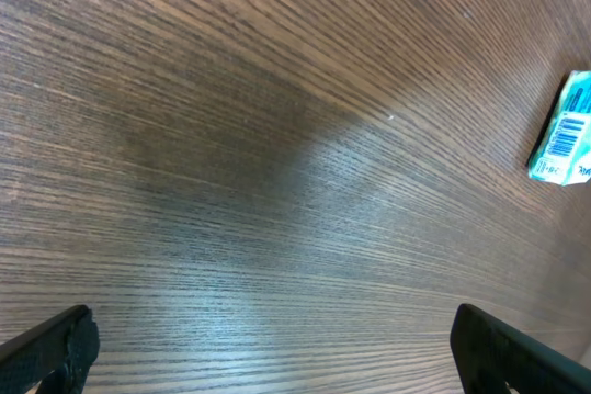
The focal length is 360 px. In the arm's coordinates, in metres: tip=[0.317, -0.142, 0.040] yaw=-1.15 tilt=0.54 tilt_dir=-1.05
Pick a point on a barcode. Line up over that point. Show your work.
Barcode: at (570, 127)
Spot straight below the gripper: (200, 236)
Offset right in the picture ≈ 0.254 m
Offset up in the picture ≈ 0.021 m
Picture right, in the arm's axes = (cos(yaw), sin(yaw)) = (cos(-1.15), sin(-1.15)) = (0.408, -0.913)
Picture up, in the arm's axes = (-sin(yaw), cos(yaw)) = (0.913, 0.408)
Move = offset right × picture right + offset up × picture up = 0.254 × (0.408, -0.913) + 0.021 × (0.913, 0.408) = (0.123, -0.223) m
Goal = tip + move = (0.317, -0.142) + (0.123, -0.223) = (0.440, -0.365) m
Distance to move = √(0.123² + (-0.223)²) = 0.255 m
Lined up already (within 0.02 m)? 0.255 ≥ 0.02, so no
